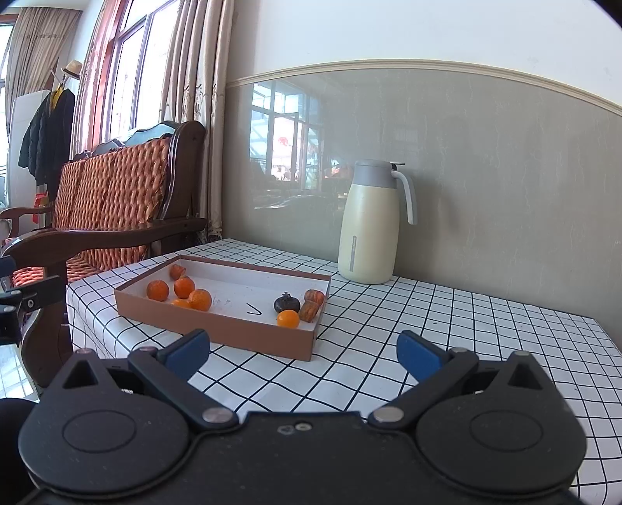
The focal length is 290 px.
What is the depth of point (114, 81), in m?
1.517
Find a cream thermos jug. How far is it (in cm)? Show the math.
Position in the image: (370, 227)
Endpoints: (369, 283), (389, 162)
Span in the image = √((389 − 369)² + (283 − 162)²) = 123 px
Real span ≈ 27.0 cm
Distance from the camera = focal length × real span ÷ span in the image = 290 × 27.0 ÷ 123 = 63.7 cm
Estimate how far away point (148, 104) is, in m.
1.300
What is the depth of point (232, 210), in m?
0.977
